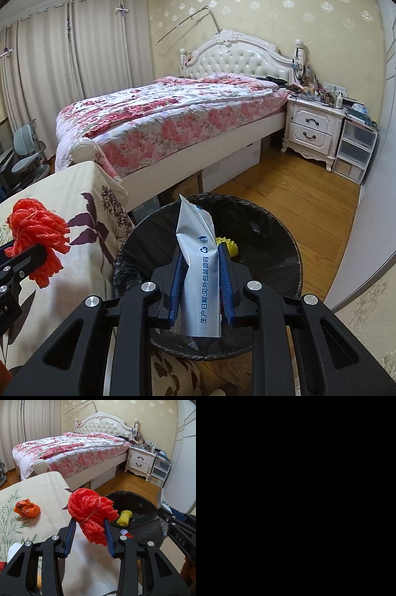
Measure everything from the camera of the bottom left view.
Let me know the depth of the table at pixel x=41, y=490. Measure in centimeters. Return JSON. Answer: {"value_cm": 24.4}
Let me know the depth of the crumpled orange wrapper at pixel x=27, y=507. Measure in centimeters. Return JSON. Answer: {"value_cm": 15.4}
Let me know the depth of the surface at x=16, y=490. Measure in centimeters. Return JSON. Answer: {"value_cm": 23.3}
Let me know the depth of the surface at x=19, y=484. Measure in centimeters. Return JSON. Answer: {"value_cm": 25.9}
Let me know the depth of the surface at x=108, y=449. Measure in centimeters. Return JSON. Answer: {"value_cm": 101.4}
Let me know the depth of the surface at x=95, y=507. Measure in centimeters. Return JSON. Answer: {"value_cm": 10.1}
